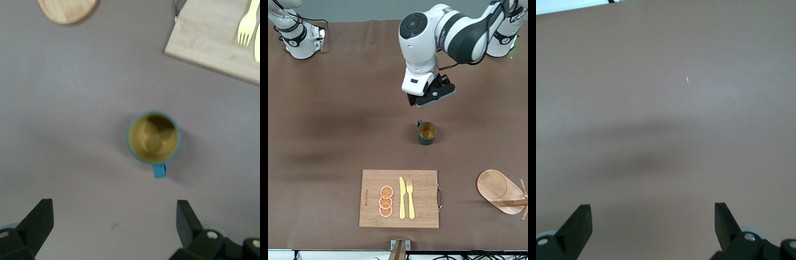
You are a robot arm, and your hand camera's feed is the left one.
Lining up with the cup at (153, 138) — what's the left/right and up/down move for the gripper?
Right by 6.0 centimetres, up by 2.9 centimetres.
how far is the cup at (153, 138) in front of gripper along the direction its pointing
~25.0 centimetres.
